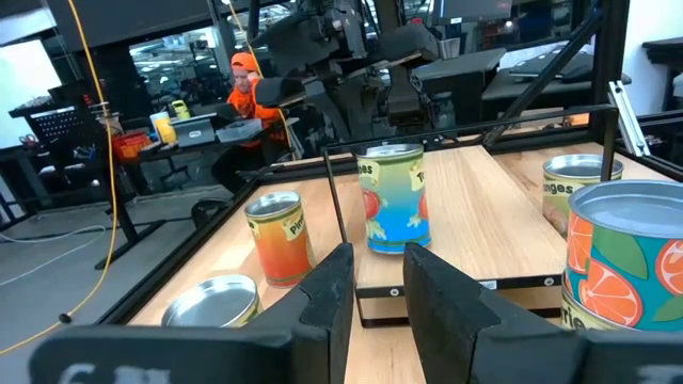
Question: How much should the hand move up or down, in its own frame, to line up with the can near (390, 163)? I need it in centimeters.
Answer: down by 2.4 centimeters

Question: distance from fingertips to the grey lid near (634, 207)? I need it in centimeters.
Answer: approx. 15.8 centimeters

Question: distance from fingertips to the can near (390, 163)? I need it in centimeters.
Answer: approx. 21.2 centimeters

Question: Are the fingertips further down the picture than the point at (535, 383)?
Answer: no

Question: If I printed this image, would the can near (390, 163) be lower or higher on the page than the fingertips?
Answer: higher

